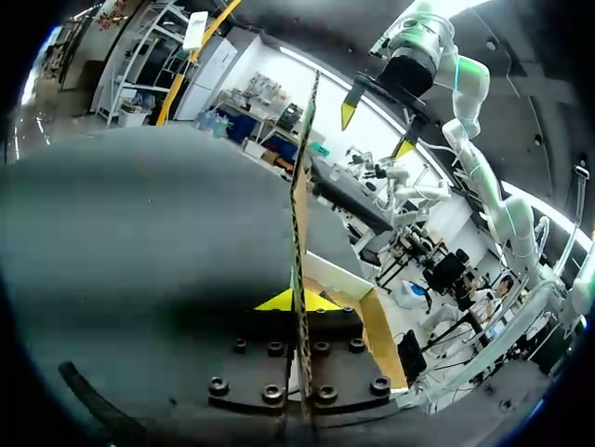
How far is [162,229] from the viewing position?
0.638 feet

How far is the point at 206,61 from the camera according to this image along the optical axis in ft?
8.174

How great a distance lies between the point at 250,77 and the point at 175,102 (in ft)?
7.056

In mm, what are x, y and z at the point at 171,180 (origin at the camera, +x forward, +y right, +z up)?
(280, -217, 65)

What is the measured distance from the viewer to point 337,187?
4.291 ft

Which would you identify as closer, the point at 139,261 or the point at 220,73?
the point at 139,261

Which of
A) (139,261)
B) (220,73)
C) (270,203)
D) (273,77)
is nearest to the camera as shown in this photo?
(139,261)

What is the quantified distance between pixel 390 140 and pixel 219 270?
527.5cm

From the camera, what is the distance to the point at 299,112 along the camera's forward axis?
3918mm

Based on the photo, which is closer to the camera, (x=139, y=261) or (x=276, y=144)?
(x=139, y=261)

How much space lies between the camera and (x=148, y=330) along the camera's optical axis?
10.2 centimetres

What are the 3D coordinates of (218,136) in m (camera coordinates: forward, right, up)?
(3.396, -1.572, 1.613)

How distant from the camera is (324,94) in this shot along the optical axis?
4.061 meters

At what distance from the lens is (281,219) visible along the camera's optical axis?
40.6 cm

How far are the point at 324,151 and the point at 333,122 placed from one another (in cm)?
84.3

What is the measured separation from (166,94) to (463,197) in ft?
26.181

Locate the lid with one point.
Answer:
(299, 214)

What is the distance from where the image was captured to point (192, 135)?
1.715 feet
